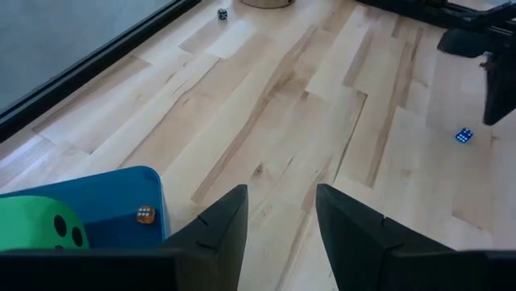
Supposing the image were spun a quarter turn twice, would the small purple die at pixel (464, 134) lie to the left or right of the small orange die at pixel (146, 213)?
left
To slide the small orange die at pixel (146, 213) toward the centre of the photo, which side of it should you push on, left or right?
left
Which of the small orange die at pixel (146, 213) or the small purple die at pixel (464, 134) has the larger y coordinate if y increases upward in the image?
the small purple die
To keep clear of the small purple die at pixel (464, 134), should the operator jog the gripper to the right or left, as seen in the camera image?
left
